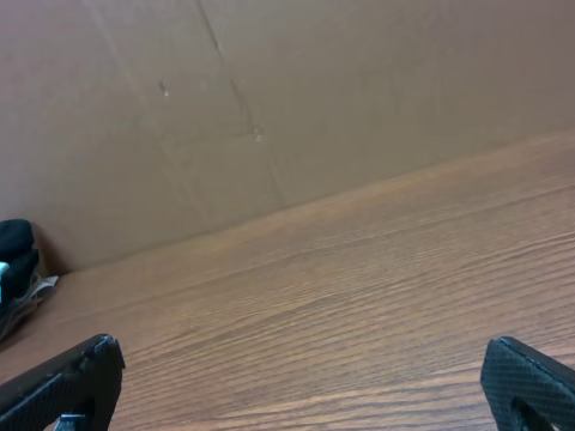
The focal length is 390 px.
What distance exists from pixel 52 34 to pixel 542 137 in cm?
71.3

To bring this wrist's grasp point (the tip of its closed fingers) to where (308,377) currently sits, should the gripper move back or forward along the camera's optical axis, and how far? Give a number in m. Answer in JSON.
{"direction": "forward", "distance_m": 0.230}

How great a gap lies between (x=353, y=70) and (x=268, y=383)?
16.63 inches

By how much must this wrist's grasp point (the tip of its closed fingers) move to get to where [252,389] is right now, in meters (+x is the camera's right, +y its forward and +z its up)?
(-0.034, 0.242, -0.116)

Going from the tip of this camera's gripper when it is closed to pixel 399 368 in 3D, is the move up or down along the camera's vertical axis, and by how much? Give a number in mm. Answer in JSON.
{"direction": "down", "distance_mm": 85}

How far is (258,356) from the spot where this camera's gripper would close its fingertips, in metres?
0.294

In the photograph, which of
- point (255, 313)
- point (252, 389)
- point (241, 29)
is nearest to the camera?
point (252, 389)

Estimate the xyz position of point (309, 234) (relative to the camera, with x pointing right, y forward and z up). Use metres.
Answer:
(0.032, 0.547, -0.026)

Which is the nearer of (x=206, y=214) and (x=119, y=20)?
(x=119, y=20)

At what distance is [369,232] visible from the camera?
492 mm

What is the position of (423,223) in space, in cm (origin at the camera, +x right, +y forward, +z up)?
(16.6, 46.6, -1.0)

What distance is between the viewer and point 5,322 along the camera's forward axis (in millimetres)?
598

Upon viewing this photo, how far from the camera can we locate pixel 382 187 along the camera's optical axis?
594 millimetres

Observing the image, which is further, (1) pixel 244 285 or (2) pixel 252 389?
(1) pixel 244 285

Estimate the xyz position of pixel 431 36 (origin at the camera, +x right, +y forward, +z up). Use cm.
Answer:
(19.6, 51.6, 24.3)

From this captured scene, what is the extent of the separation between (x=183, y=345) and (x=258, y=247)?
18.5 centimetres

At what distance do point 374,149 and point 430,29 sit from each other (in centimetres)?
17.9

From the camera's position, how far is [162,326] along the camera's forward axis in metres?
0.475

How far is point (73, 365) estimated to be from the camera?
3.06 inches

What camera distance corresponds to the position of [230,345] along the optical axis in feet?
1.310

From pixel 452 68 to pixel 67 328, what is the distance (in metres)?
0.654

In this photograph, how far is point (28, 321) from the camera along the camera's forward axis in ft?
2.058

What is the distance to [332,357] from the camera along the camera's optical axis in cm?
33.5

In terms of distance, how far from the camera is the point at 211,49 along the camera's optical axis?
0.545 metres

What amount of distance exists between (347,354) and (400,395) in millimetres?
61

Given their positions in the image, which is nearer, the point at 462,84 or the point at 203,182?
the point at 462,84

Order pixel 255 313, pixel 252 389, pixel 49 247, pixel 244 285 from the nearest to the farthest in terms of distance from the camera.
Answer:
pixel 252 389
pixel 255 313
pixel 244 285
pixel 49 247
